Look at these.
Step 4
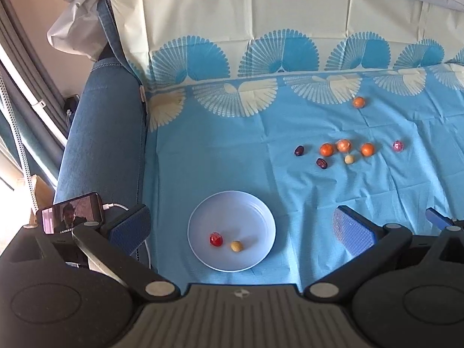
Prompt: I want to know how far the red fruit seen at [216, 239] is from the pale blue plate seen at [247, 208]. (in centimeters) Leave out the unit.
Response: 11.1

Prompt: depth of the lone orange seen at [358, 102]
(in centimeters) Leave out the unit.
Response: 81.9

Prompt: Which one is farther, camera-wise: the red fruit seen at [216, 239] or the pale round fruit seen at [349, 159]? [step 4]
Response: pale round fruit

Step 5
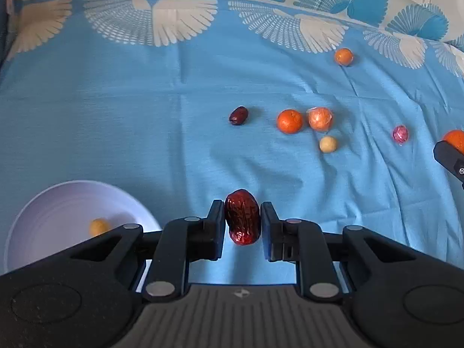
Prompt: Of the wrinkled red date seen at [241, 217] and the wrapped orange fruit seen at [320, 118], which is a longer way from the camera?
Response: wrapped orange fruit

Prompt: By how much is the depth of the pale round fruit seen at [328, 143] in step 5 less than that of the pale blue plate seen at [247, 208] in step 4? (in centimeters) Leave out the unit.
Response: 25.3

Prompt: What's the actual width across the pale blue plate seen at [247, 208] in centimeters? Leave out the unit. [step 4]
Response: 20.1

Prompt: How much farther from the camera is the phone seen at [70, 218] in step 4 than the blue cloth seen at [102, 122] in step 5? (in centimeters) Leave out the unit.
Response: 11.5

